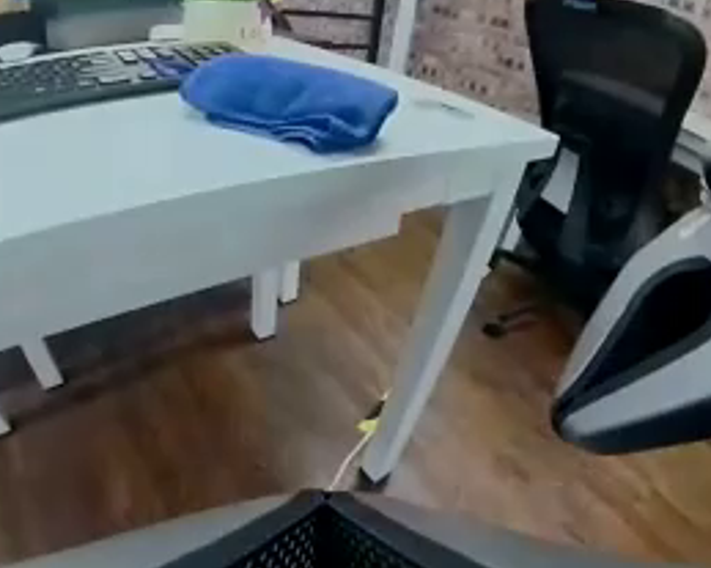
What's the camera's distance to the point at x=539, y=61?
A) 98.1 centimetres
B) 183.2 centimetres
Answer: A
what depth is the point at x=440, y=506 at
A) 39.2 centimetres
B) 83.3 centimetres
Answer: B
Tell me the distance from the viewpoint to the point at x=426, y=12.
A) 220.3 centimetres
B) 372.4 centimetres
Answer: A
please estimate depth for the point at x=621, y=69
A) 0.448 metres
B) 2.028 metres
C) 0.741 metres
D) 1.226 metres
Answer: C
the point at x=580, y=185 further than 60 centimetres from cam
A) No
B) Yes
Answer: B
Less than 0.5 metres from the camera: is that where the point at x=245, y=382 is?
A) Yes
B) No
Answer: B
